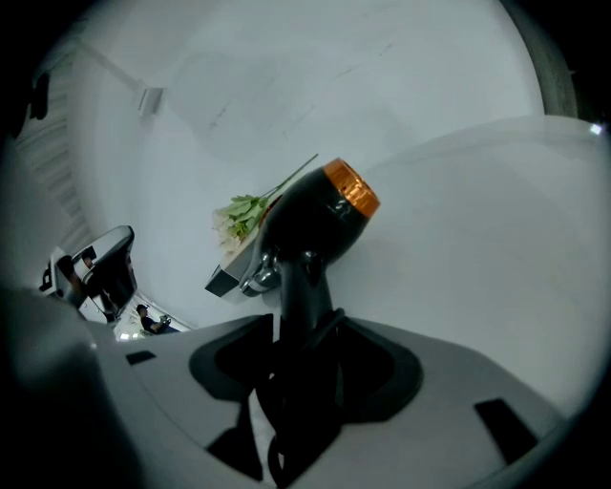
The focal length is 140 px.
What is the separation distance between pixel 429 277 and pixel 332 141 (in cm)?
29.3

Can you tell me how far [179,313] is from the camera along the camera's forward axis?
47.64 inches

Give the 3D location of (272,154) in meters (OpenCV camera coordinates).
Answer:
(-0.077, -0.201, 0.290)

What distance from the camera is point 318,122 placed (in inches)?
9.45

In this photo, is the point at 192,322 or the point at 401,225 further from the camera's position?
the point at 192,322

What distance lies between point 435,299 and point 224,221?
373mm

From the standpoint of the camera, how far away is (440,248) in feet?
0.409

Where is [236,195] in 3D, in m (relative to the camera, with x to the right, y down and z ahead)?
(-0.195, -0.133, 0.365)

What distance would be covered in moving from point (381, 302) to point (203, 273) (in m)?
0.825

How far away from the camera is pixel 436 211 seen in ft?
0.473

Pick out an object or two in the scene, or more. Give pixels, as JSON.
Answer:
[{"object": "hair dryer", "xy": [315, 215]}]

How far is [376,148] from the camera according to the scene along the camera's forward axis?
25.6 cm

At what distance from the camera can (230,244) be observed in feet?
0.938

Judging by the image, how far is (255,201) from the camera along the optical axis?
0.291 metres

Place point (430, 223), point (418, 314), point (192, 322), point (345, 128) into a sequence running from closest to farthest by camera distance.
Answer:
point (418, 314)
point (430, 223)
point (345, 128)
point (192, 322)

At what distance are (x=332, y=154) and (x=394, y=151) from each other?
0.450ft

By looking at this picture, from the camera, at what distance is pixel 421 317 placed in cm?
11.0

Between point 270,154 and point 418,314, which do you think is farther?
point 270,154
